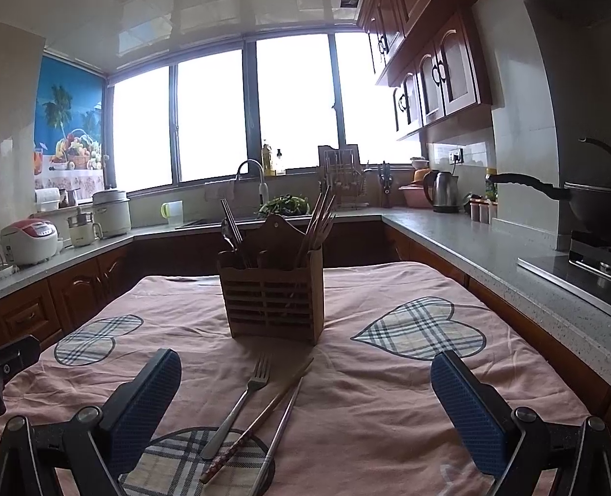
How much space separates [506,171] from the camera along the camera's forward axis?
0.834 metres

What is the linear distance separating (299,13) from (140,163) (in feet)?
5.828

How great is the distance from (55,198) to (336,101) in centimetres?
213.1

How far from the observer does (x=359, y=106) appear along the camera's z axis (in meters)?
2.124

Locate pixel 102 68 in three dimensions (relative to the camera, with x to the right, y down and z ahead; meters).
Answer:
(-1.818, -1.653, 1.884)

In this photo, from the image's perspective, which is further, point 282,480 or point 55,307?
point 55,307

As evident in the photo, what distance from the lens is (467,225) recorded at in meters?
1.042

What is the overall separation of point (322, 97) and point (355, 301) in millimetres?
2007

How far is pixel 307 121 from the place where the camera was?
2161mm

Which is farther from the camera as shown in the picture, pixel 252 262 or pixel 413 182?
pixel 413 182

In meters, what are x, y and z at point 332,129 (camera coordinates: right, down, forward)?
(0.202, -0.903, 2.164)

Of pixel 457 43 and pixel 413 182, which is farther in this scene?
pixel 413 182

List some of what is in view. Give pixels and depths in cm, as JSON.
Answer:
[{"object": "dark patterned chopstick", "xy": [256, 421], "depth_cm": 26.3}, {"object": "metal chopstick", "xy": [270, 455], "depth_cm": 22.0}, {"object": "wooden slatted utensil holder", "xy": [273, 302], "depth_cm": 43.0}]

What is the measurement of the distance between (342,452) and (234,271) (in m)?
0.294

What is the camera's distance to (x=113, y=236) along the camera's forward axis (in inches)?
64.19

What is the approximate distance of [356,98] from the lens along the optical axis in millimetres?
2113

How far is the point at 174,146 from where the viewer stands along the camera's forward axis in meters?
2.200

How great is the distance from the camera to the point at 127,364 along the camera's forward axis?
1.192 feet
